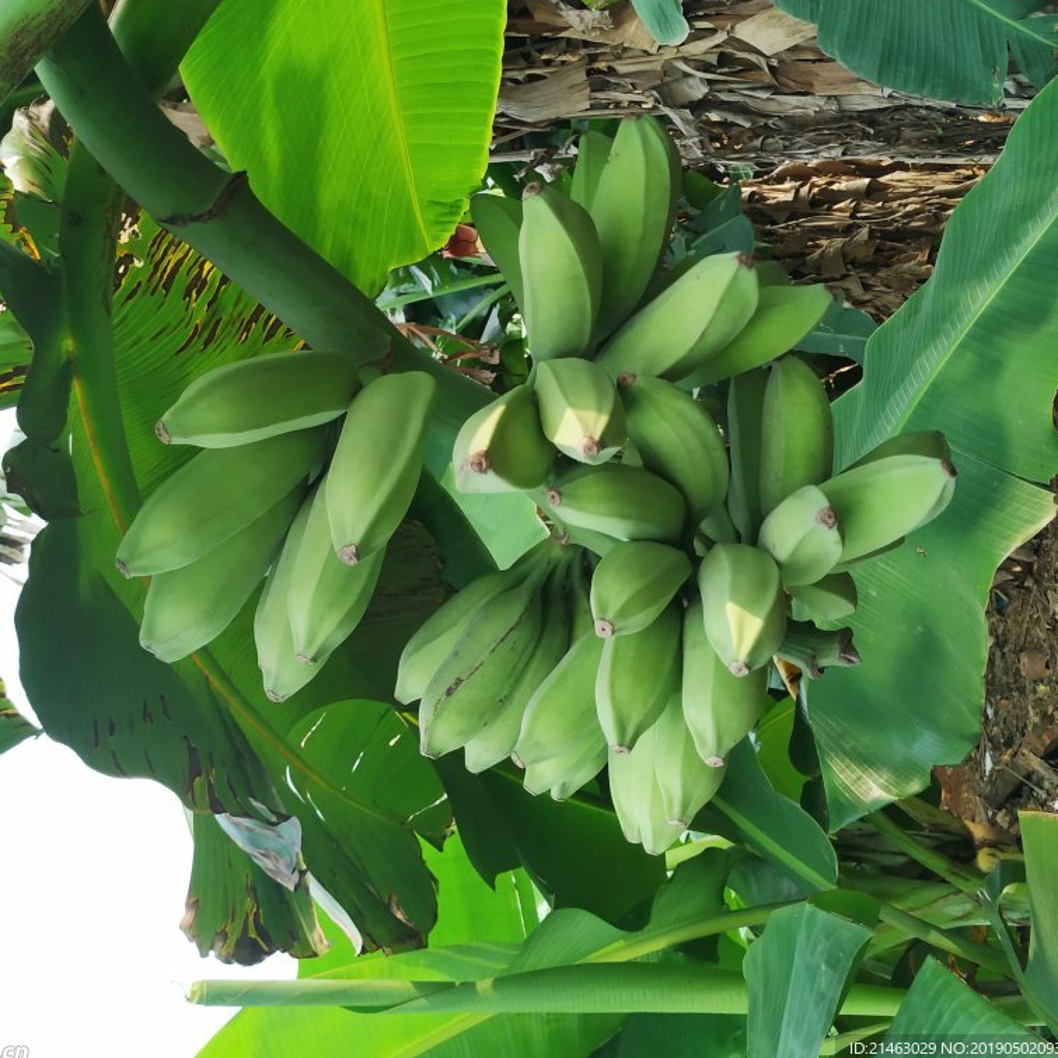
Of the green stem located at (226, 215) and the point at (131, 764), which has the smaller depth? green stem located at (226, 215)
Of the point at (377, 851) and the banana bunch located at (655, 503), which has the smaller depth? banana bunch located at (655, 503)
In this photo, does the green banana located at (632, 216) lie less than 36cm from the point the shot was taken from? (Y/N) N
